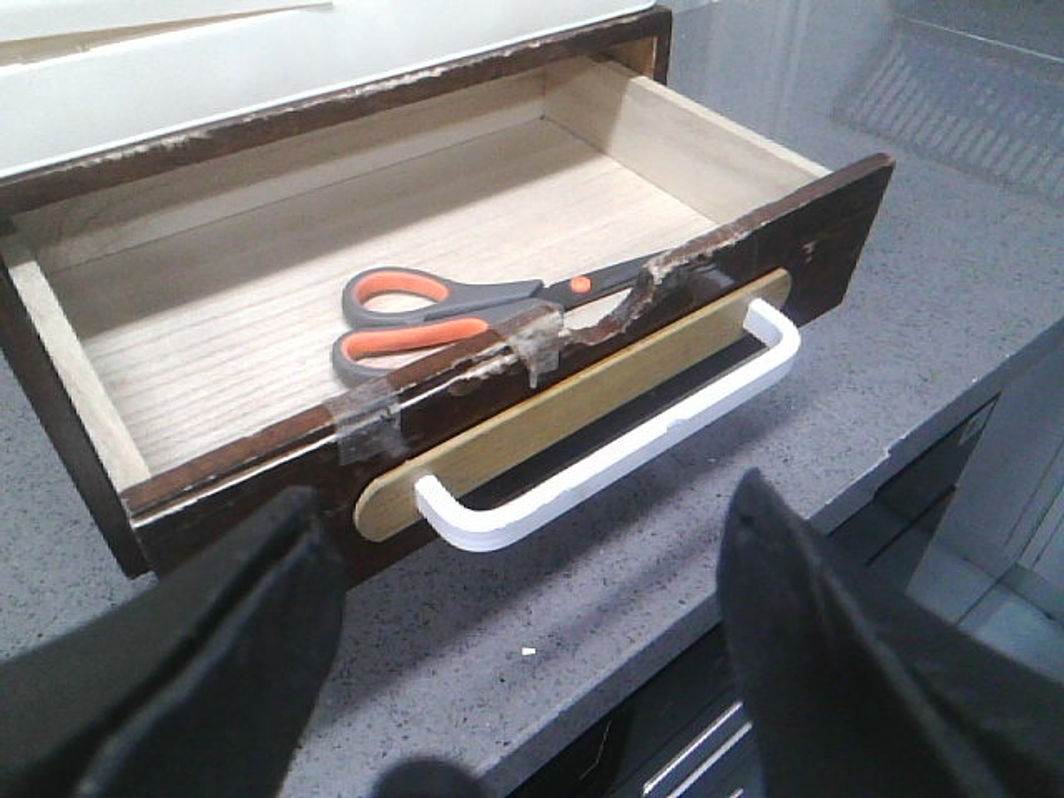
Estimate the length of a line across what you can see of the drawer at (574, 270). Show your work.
True size: about 36.2 cm
Endpoints: (41, 419), (885, 184)
Size in pixels = sqrt((885 - 41)^2 + (419 - 184)^2) = 876 px
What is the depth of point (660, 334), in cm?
29.7
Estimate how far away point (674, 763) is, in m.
0.494
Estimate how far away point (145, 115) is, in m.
0.301
